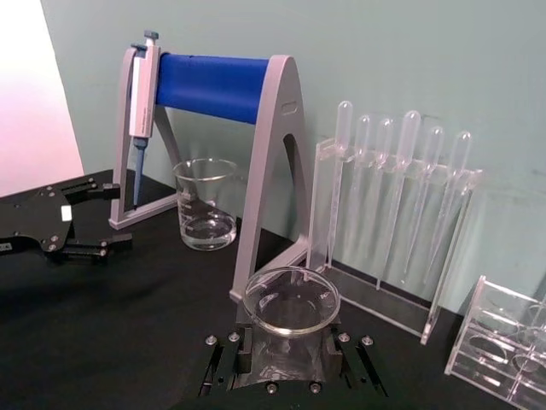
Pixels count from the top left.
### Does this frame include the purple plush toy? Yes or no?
no

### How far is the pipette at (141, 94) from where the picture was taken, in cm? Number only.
44.8

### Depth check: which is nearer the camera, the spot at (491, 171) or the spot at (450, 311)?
spot at (491, 171)

